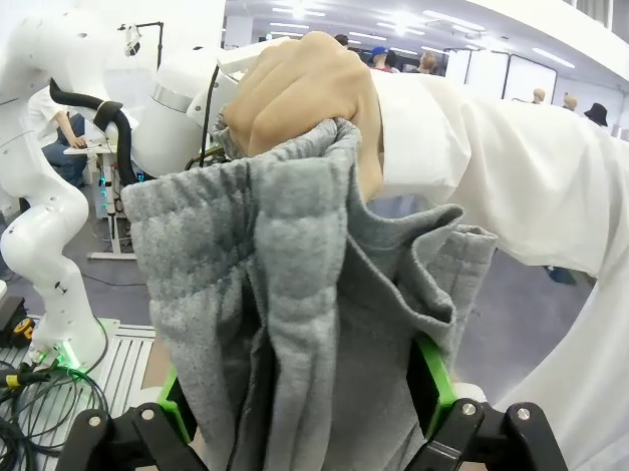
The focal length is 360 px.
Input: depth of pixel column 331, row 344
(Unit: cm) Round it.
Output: 10 cm
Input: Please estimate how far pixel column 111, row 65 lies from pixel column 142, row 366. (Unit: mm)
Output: 2275 mm
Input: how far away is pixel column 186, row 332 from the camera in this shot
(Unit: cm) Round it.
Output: 9 cm
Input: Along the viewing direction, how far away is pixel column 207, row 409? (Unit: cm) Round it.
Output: 10 cm
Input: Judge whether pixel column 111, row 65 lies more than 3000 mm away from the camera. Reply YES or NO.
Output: NO
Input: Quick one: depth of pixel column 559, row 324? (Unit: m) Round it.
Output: 2.19 m
